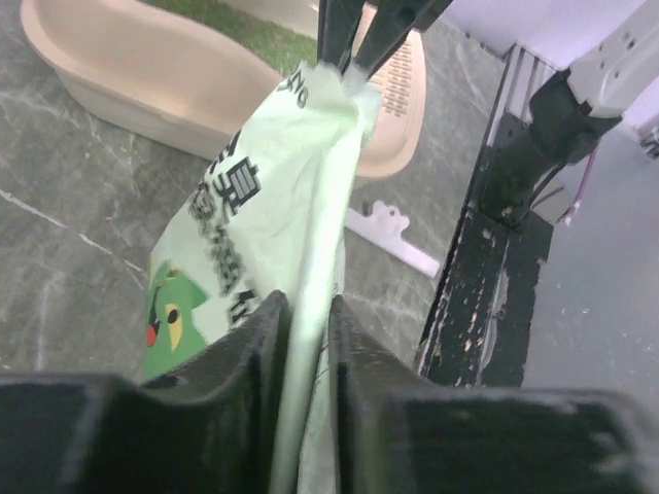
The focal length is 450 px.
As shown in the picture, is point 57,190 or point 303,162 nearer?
point 303,162

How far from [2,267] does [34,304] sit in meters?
0.039

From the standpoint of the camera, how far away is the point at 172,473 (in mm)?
46

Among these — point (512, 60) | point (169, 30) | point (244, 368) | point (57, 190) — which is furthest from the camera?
point (512, 60)

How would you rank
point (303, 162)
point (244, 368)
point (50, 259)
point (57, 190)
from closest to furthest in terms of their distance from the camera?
point (244, 368) → point (303, 162) → point (50, 259) → point (57, 190)

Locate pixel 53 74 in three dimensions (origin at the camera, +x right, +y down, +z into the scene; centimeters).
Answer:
(-26.6, -16.6, 42.4)

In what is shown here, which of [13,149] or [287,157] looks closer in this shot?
[287,157]

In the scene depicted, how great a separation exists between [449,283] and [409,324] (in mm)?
75

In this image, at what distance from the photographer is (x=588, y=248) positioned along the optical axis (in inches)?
23.48

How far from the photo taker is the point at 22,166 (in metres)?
0.376

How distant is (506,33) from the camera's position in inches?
29.74

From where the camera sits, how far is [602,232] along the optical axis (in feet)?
2.047

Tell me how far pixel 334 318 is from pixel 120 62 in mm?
317

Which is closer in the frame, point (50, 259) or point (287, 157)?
point (287, 157)

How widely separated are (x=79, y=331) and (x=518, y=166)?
1.693ft

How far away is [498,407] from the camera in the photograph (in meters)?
0.033

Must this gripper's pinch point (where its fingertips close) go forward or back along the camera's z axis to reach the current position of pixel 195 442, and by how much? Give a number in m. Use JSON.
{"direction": "back", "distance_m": 0.099}

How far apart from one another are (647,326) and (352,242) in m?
0.419

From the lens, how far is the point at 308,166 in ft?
0.543

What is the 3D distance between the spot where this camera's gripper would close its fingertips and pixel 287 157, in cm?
5.8

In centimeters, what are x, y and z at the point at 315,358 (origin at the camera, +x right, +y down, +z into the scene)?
(-0.4, 3.1, 12.5)

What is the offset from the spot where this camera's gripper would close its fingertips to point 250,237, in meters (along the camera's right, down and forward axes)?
(-0.025, -0.022, 0.033)

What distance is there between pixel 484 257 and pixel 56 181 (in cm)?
44.6

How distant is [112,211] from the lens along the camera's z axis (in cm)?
38.8

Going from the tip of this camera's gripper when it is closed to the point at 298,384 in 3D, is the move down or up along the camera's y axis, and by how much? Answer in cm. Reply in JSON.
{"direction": "down", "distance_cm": 1.9}

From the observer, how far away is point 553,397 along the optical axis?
0.111 ft

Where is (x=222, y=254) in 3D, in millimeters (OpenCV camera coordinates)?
(-47, 3, 197)
